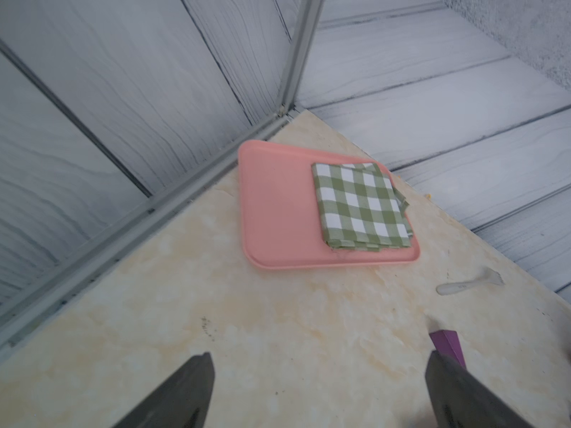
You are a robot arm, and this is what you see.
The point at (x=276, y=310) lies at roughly 11.6 inches from the camera.
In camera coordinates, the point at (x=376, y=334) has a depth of 12.2 inches.
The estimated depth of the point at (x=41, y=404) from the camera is 8.3 inches.
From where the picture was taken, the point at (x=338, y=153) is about 18.1 inches away.
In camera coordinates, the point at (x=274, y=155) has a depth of 16.7 inches.
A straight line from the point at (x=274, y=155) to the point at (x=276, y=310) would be 9.6 inches long.
